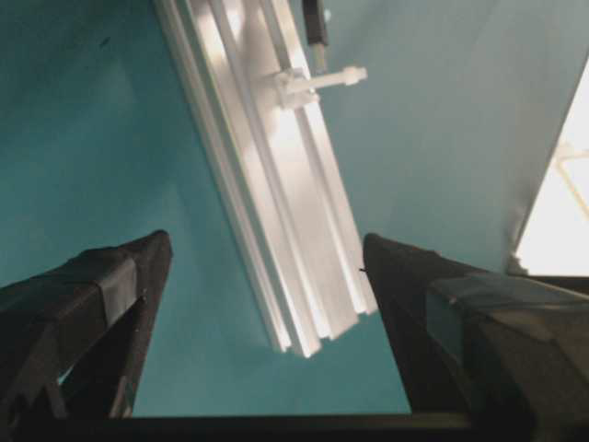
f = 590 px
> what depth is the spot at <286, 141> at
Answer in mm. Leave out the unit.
300
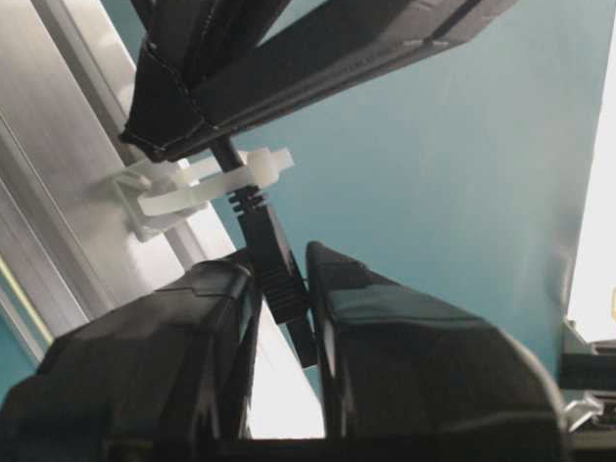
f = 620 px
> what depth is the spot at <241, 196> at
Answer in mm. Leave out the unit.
153
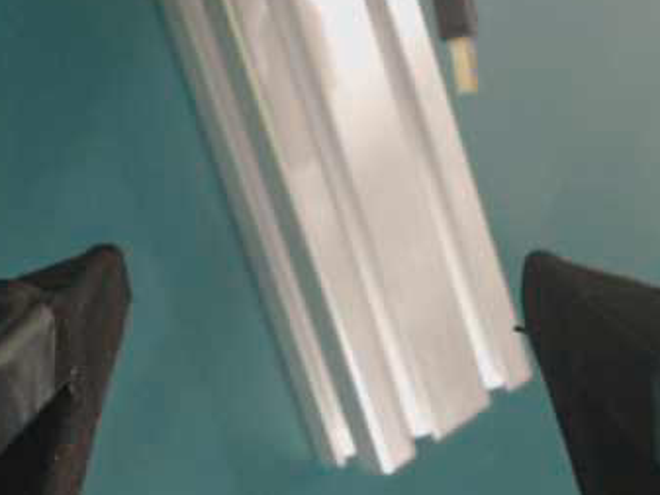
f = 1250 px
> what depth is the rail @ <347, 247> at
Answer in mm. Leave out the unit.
317
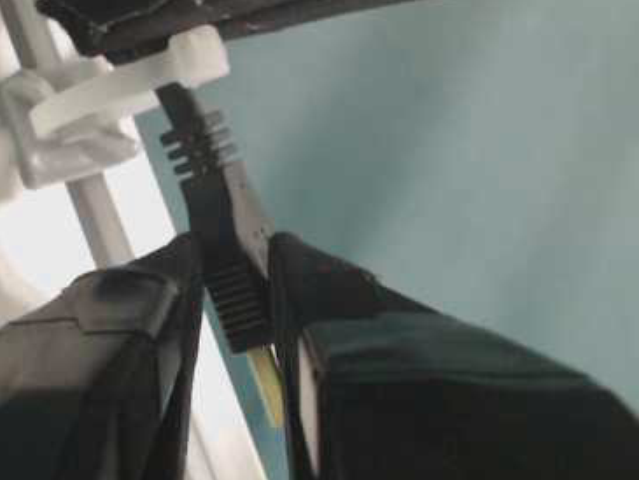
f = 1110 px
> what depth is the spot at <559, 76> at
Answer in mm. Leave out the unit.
324
